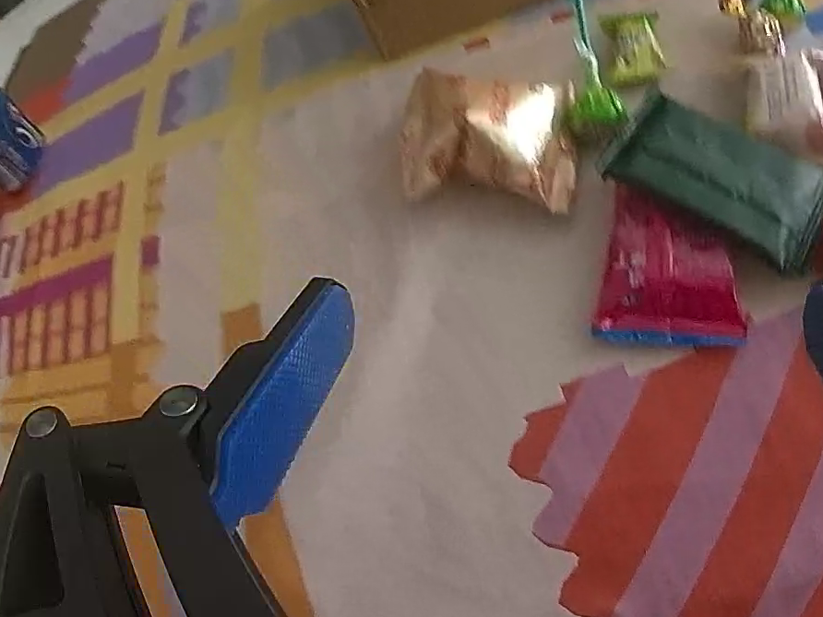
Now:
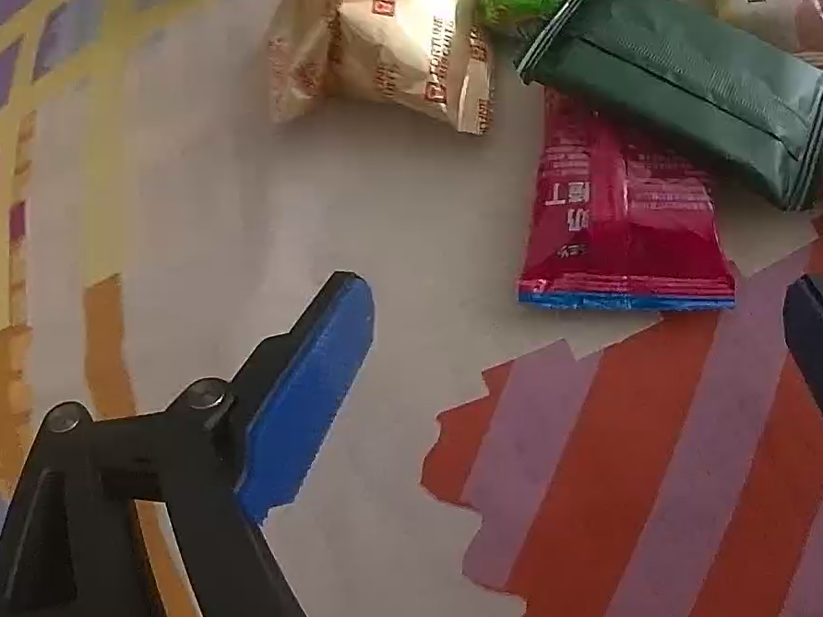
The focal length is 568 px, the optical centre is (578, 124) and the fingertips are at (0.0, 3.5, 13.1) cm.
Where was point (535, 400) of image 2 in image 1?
[598, 407]
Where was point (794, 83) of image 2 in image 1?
[799, 184]
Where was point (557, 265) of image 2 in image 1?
[620, 309]
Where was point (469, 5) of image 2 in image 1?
[560, 116]
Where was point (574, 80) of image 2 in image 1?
[638, 179]
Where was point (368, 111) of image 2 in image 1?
[482, 192]
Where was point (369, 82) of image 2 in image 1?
[486, 172]
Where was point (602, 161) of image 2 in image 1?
[655, 236]
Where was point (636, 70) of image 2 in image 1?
[682, 173]
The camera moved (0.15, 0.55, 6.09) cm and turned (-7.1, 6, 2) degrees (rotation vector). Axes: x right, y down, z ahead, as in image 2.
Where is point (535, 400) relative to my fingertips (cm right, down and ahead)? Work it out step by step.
In image 1: (598, 407)
Lens distortion: too large to triangulate
Depth by eye ~ 13.3 cm
Right of the camera ~ -1.1 cm
Down from the camera ~ 7.1 cm
From the fingertips = (right, down, depth) - fingertips = (-1.1, 7.1, 13.3) - (0.0, 3.5, 13.1) = (-1.1, 3.6, 0.2) cm
Between the fingers? no
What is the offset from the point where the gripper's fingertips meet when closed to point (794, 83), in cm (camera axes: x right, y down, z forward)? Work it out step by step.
In image 1: (799, 184)
Lens distortion: too large to triangulate
Depth by eye ~ 15.5 cm
Right of the camera ~ 6.2 cm
Down from the camera ~ -1.2 cm
From the fingertips = (right, down, depth) - fingertips = (6.2, -1.2, 15.5) - (0.0, 3.5, 13.1) = (6.2, -4.7, 2.4) cm
Between the fingers? no
